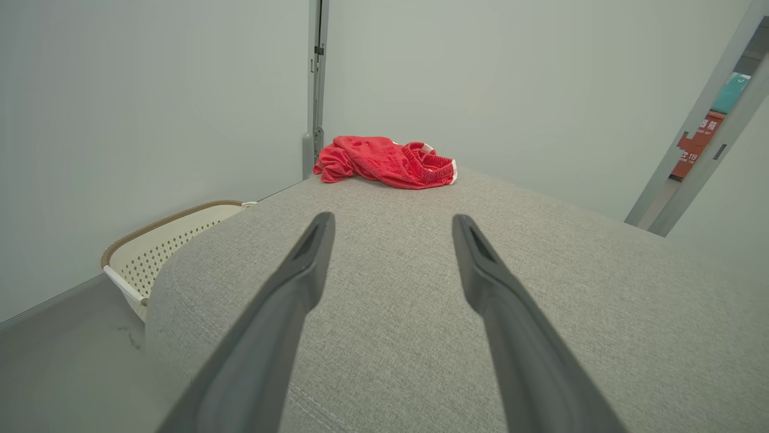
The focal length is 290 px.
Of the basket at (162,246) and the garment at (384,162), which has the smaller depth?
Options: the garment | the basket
the garment
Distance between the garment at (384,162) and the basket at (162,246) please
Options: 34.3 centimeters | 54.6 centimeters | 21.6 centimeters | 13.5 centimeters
54.6 centimeters
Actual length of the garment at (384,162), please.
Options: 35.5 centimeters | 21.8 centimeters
21.8 centimeters
